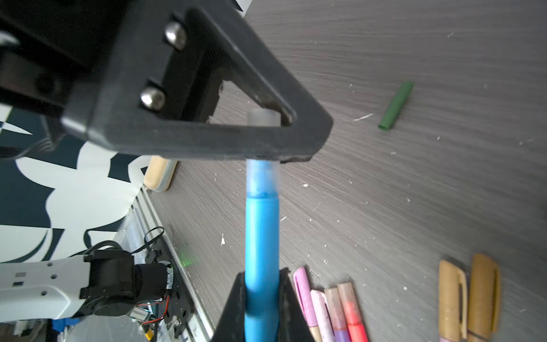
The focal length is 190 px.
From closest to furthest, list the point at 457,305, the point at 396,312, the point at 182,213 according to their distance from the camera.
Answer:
the point at 457,305 < the point at 396,312 < the point at 182,213

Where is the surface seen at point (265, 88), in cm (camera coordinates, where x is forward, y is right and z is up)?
(7.3, 0.1, 3.0)

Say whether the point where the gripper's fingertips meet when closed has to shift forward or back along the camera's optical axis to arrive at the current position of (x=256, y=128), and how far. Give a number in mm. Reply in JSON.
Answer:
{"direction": "back", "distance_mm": 23}

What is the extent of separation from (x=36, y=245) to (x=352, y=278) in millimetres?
755

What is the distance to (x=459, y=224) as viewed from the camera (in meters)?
0.182

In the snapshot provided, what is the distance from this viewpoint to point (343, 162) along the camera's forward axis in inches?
10.28

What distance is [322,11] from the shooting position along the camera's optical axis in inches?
14.31

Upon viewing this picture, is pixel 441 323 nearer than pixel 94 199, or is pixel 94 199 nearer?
pixel 441 323

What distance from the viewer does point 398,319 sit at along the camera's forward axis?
187mm

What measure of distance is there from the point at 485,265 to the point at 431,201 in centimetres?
6.0

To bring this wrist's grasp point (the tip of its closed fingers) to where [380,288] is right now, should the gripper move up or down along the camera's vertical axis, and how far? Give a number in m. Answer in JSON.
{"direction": "down", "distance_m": 0.063}

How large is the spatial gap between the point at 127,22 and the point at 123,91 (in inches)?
0.78

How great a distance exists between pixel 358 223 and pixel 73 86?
258 millimetres

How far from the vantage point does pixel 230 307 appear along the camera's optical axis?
0.070 meters

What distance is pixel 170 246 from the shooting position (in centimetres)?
43.9

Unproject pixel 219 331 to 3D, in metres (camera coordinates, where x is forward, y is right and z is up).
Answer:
(0.062, -0.014, -0.048)

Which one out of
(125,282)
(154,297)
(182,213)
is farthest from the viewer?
(182,213)

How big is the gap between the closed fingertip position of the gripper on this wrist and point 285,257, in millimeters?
191

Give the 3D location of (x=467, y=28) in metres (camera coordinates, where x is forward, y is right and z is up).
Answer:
(0.221, 0.237, 0.156)

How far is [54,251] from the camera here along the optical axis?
535mm

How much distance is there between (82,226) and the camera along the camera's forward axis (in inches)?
21.83

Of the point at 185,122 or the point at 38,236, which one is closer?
the point at 185,122

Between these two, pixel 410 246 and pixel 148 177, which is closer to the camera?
pixel 410 246

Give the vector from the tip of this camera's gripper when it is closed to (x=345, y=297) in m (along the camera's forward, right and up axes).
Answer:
(0.112, 0.092, -0.076)

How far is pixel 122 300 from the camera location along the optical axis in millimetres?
307

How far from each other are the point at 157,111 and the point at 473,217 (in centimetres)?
26.5

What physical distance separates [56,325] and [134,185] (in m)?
0.530
